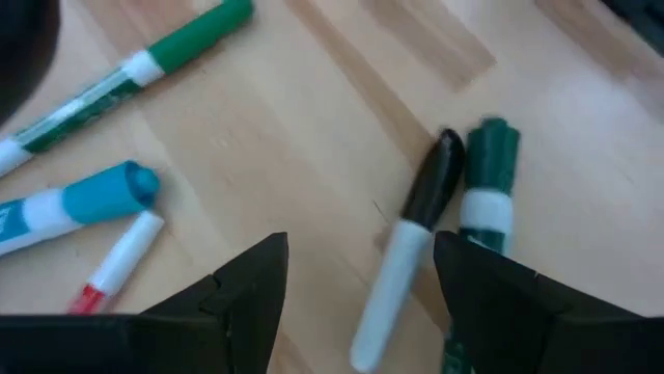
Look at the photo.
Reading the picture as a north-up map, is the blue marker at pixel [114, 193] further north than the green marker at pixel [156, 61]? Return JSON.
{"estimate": "no"}
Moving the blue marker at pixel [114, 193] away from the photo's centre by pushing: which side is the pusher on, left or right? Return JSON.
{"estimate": "right"}
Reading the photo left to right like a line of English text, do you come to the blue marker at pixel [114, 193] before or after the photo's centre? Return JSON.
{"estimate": "before"}
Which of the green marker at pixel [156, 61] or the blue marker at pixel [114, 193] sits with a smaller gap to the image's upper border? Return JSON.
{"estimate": "the green marker"}
